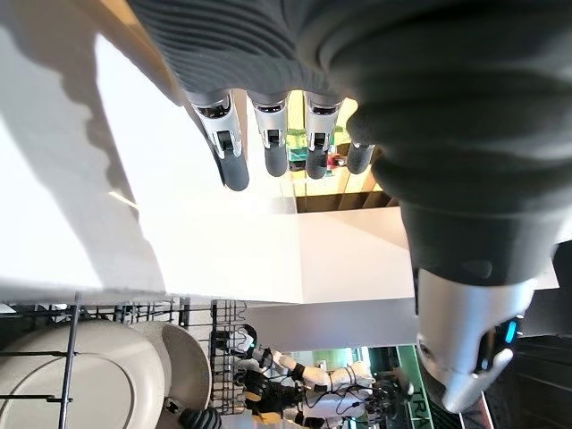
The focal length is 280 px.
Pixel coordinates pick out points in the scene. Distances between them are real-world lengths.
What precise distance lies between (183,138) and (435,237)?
147 mm

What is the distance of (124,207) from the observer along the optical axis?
120 mm

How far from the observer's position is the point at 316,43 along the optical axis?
2.63 inches

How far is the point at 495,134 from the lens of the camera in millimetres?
60

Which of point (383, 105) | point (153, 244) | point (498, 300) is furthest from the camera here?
point (153, 244)

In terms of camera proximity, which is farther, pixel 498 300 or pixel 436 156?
pixel 498 300

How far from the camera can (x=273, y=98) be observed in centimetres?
13.1

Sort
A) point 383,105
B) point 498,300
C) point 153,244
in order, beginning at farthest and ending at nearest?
point 153,244 > point 498,300 > point 383,105

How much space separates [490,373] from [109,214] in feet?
0.656

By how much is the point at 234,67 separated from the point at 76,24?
0.207 feet

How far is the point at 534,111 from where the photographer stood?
0.183ft

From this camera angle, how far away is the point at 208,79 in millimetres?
102

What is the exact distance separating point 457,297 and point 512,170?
4.8 centimetres

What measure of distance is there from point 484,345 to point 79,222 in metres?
0.172

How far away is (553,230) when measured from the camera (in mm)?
81

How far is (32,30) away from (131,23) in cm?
5.6

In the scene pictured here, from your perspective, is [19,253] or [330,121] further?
[330,121]

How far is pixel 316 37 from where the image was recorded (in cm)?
6.5

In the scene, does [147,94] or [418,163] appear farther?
[147,94]

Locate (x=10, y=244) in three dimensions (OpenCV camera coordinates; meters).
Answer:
(-0.077, 0.004, 0.076)

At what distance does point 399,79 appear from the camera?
6.1cm

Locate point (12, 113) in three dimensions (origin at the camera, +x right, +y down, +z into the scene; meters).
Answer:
(-0.079, -0.033, 0.078)

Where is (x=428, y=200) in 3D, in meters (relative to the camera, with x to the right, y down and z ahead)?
(0.038, -0.008, 0.077)
